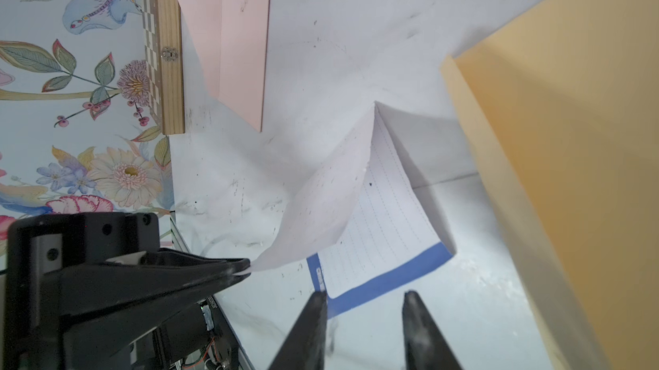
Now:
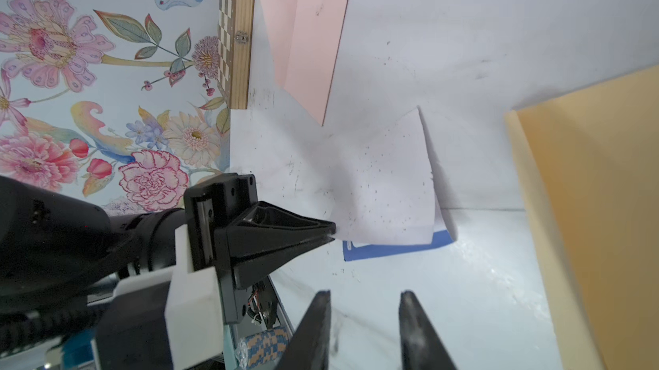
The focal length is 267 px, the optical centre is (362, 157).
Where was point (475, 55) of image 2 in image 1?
[404, 12]
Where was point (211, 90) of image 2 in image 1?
[144, 120]
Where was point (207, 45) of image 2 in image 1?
[135, 70]
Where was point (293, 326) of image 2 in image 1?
out of view
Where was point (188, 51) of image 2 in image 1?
[112, 79]
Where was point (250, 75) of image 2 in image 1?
[184, 94]
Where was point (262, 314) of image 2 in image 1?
[223, 365]
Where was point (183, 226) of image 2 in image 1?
moved
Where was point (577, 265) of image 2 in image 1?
[541, 220]
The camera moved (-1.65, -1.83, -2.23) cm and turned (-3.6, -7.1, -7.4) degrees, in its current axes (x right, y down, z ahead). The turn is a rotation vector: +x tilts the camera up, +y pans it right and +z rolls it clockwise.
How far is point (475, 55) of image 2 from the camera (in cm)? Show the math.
Match in image 1: (404, 12)
Lens distortion: small, but non-square pixels can throw off triangulation
Estimated depth: about 14.3 cm
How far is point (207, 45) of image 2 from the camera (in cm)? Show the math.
Match in image 1: (135, 70)
Lens distortion: small, but non-square pixels can throw off triangulation
Estimated depth: about 61.3 cm
